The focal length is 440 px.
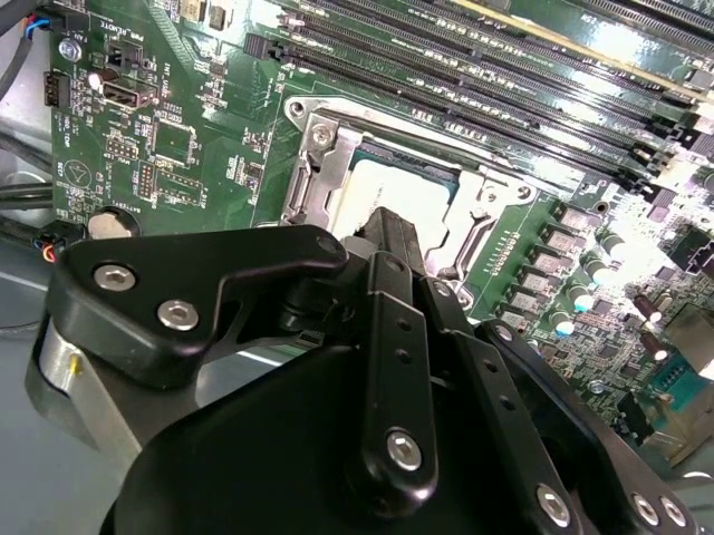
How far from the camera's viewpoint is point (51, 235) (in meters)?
0.19

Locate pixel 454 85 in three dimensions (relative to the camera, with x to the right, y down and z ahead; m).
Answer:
(0.035, -0.064, 0.158)

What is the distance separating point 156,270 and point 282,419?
36 millimetres

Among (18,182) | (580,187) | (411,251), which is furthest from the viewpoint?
(18,182)

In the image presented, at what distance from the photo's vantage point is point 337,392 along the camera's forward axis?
80mm

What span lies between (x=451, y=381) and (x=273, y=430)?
0.04 meters

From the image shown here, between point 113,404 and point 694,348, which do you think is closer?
point 113,404

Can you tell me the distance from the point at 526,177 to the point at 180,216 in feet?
0.49

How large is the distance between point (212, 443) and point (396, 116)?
136mm

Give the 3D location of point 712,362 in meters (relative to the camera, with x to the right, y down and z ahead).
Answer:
(0.142, 0.039, 0.173)

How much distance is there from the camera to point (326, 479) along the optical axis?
64 millimetres

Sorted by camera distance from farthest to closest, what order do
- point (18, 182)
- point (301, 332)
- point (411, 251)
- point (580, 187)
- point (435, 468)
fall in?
point (18, 182) → point (580, 187) → point (411, 251) → point (301, 332) → point (435, 468)

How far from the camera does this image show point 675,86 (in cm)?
15.1

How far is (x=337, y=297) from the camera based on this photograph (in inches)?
4.46

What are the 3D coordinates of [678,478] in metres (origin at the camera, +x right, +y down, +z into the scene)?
(0.143, 0.095, 0.193)

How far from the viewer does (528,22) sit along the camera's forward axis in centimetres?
14.7

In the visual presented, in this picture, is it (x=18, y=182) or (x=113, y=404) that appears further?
(x=18, y=182)

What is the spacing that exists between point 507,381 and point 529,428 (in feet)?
0.04

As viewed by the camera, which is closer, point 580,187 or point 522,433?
point 522,433

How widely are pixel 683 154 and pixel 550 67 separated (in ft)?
0.18

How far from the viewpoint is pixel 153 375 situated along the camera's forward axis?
71 mm

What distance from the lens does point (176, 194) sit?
19.3 cm

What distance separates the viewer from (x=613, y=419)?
0.23 m
